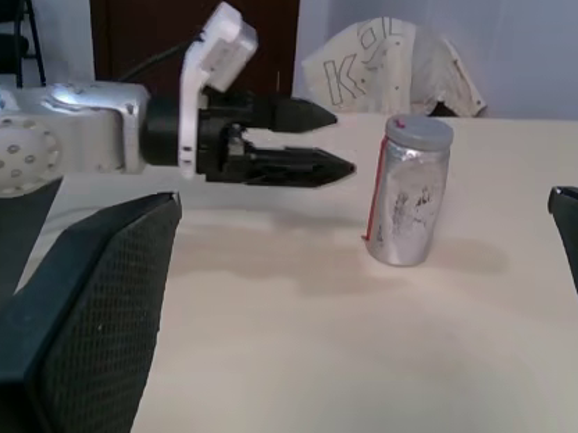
which one closer to camera, point (2, 314) or point (442, 228)? Reply in plain English.
Answer:
It looks like point (2, 314) is nearer.
Say how far point (114, 351) is from point (263, 294). In inches, please. Reply in plain English.
Answer:
12.5 inches
Estimate how far point (110, 108) lies from point (2, 314) in the physical scene. In inches, please. Reply in plain English.
Answer:
Roughly 11.7 inches.
Distance between point (434, 63) and point (446, 314) please
In inches, please. Reply in plain English.
Answer:
The distance is about 39.8 inches.
Which is nearest the camera out of point (263, 294) and point (434, 63)? Reply in plain English.
Answer:
Closer: point (263, 294)
Tell me how far into the scene point (446, 314) sits, measured from the camera. In inches, please. Reply in plain English.
Answer:
Roughly 15.4 inches from the viewpoint.
Of point (114, 351) and point (110, 108), which one is farther from the camera? Reply in plain English.
Answer:
Point (110, 108) sits farther back.
